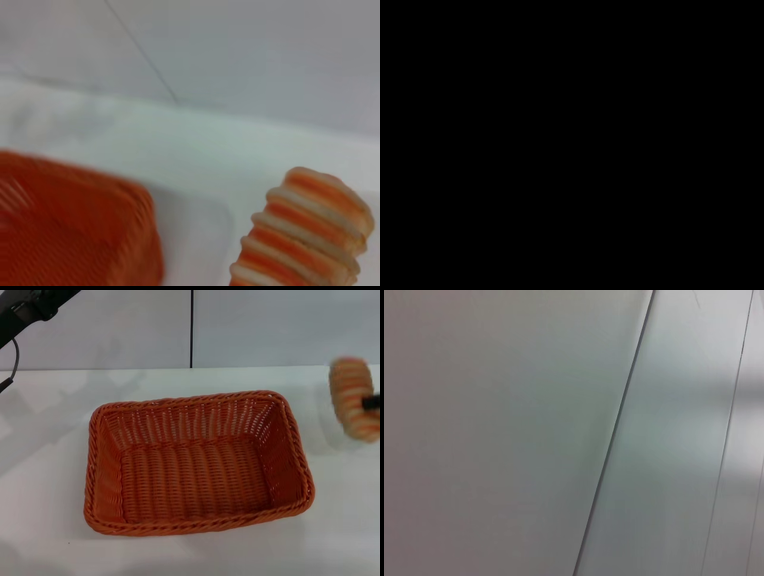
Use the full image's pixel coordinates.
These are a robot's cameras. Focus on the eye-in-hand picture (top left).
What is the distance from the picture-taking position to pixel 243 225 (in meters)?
0.355

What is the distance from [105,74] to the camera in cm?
49.6

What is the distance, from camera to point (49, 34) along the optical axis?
0.481 meters

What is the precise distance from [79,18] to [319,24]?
10.64 inches

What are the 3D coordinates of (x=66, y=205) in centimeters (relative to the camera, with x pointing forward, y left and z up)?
(39.3, 13.8, -6.7)

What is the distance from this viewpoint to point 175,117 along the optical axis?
47.5 cm

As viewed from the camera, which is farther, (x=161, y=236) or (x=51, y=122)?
(x=51, y=122)

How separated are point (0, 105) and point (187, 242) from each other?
51.2 centimetres

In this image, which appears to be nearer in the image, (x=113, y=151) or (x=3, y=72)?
(x=113, y=151)

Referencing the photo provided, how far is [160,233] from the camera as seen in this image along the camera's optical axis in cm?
38.8

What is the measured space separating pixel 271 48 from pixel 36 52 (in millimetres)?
396

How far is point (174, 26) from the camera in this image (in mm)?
341

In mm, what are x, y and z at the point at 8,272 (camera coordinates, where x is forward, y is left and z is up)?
(424, 216, -150)

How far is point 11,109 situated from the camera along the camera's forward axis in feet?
2.175

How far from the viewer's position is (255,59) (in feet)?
1.074

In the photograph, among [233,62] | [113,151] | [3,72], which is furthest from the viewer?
[3,72]

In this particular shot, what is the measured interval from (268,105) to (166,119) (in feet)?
0.508

